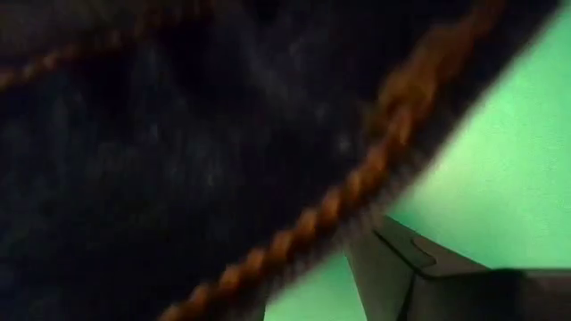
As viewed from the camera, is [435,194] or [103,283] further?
[435,194]

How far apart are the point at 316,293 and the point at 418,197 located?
5.3cm

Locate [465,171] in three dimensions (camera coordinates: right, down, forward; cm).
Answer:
(6.4, 0.4, 10.3)

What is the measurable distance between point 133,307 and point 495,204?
0.11 metres

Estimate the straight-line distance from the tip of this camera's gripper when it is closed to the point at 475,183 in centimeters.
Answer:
5.8

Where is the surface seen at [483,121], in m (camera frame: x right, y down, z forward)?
(0.070, -0.014, 0.102)

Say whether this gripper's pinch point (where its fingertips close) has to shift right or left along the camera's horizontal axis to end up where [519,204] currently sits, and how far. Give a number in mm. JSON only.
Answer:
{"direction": "right", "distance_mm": 71}

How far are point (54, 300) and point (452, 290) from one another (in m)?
0.06

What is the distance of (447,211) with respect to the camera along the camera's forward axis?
0.10 metres

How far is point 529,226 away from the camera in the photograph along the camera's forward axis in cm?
9.9

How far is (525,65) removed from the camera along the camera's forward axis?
9.9 cm

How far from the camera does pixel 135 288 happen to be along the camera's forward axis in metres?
0.03

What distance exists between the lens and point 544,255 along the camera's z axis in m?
0.10

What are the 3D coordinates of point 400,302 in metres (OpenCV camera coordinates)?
(0.028, 0.035, 0.071)

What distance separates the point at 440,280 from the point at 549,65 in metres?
0.09

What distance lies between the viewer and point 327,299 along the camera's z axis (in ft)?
0.36

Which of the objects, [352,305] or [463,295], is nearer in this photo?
[463,295]

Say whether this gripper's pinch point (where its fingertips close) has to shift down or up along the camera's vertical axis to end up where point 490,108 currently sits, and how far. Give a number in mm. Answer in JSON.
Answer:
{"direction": "up", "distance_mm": 37}

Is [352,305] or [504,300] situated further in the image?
[352,305]

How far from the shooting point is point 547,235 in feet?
0.32

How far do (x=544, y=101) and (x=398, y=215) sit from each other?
0.207ft

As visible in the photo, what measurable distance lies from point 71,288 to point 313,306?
0.313ft

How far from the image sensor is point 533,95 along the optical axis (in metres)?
0.10

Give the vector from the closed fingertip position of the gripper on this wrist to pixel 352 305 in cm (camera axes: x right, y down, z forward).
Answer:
(1.5, 3.6, 0.1)

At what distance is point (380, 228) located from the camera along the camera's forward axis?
0.08m
